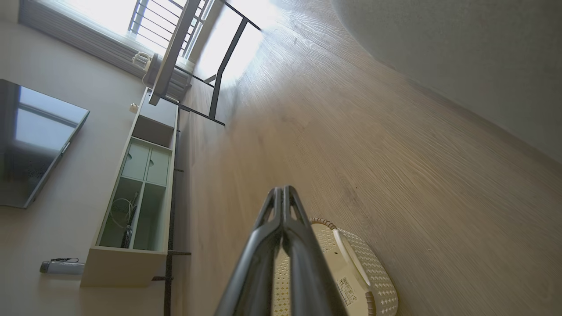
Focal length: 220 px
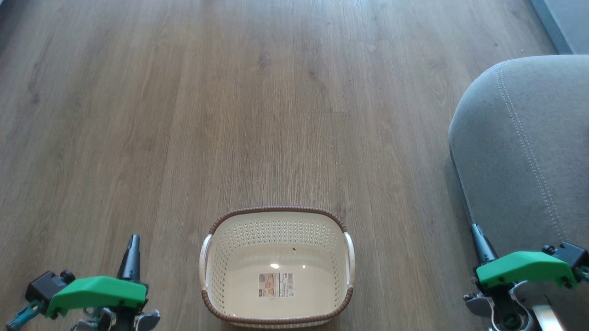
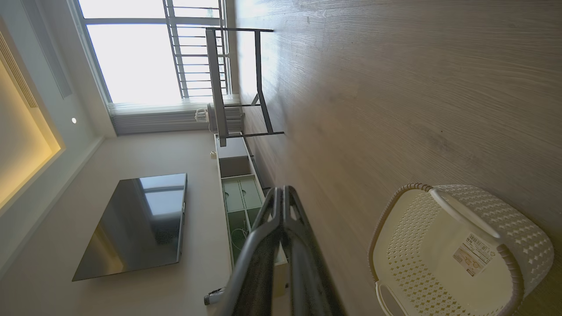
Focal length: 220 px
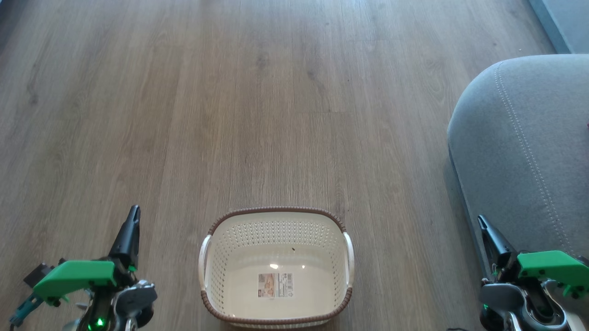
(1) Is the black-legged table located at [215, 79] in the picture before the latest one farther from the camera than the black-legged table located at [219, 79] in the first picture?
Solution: no
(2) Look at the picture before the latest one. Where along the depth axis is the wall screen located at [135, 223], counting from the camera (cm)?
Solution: approx. 182.7 centimeters
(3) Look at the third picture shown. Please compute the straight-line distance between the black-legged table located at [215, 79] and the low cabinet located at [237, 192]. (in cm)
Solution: approx. 95.6 centimeters
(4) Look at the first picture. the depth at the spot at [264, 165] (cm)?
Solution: approx. 93.5 centimeters
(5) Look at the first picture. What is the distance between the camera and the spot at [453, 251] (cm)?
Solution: approx. 36.6 centimeters
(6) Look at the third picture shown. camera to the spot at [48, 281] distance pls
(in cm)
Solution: approx. 144.2 centimeters
